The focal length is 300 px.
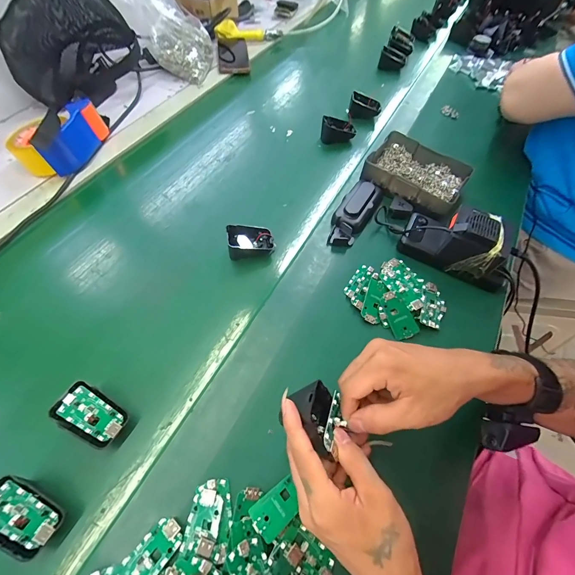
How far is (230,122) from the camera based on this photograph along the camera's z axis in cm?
64.2

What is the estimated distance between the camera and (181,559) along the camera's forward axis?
26.2cm

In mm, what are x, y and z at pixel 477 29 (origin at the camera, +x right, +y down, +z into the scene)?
(549, -745, 870)

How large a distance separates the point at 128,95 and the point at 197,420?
0.724 meters

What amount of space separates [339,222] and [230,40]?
2.451 feet

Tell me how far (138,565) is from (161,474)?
68 millimetres

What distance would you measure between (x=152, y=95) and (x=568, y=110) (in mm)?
830

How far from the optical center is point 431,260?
44.8 centimetres

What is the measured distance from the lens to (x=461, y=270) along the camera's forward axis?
43.4cm

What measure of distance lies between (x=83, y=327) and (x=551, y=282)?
2.919ft

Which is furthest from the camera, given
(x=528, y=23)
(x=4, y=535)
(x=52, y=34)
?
(x=528, y=23)

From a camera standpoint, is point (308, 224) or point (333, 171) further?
point (333, 171)

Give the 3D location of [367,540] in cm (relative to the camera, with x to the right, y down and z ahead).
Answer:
(5.7, 18.0, 21.6)

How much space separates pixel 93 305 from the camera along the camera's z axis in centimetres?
48.5

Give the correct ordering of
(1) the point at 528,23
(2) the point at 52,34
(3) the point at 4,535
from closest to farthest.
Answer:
(3) the point at 4,535 → (2) the point at 52,34 → (1) the point at 528,23

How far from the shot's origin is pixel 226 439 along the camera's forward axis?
32.6cm

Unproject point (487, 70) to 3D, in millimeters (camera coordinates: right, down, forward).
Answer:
(507, -550, 765)

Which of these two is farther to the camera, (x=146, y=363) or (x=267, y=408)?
(x=146, y=363)

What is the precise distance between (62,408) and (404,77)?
984 mm

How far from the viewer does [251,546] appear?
10.24 inches

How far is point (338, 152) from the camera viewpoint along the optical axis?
0.597 meters

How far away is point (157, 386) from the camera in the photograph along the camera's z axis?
1.608ft
